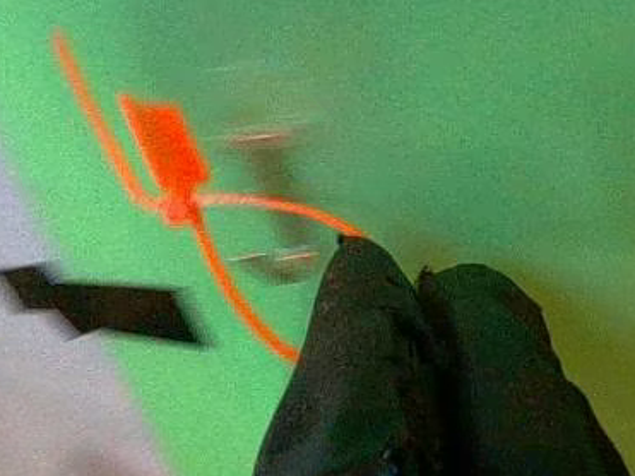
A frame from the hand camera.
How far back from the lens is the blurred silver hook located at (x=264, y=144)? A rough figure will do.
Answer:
~12 cm
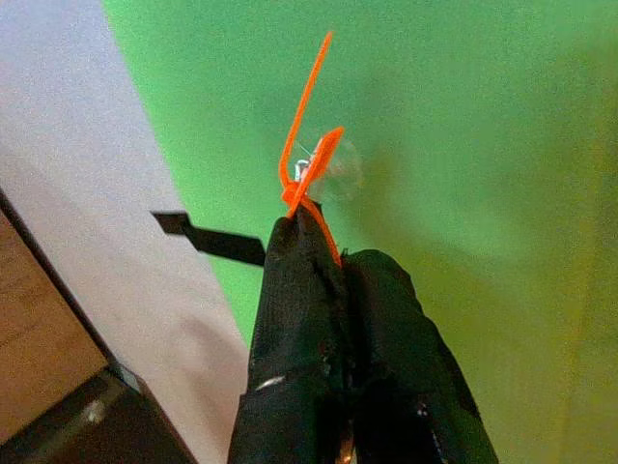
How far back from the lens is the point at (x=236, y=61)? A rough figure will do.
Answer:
~12 cm
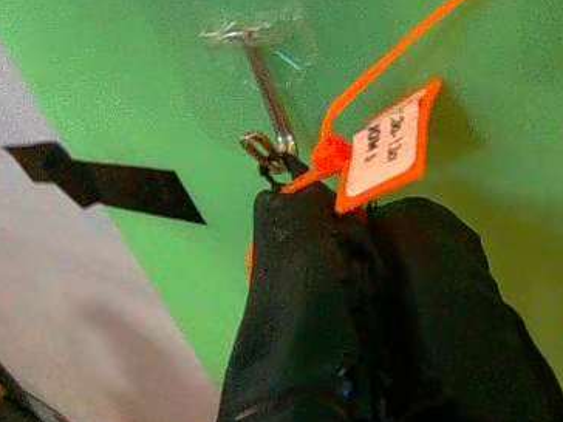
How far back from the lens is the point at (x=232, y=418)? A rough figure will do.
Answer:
~6 cm
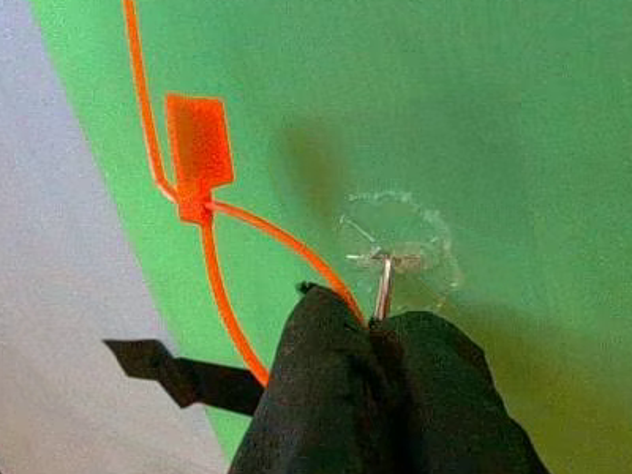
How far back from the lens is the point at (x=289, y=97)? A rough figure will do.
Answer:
~12 cm
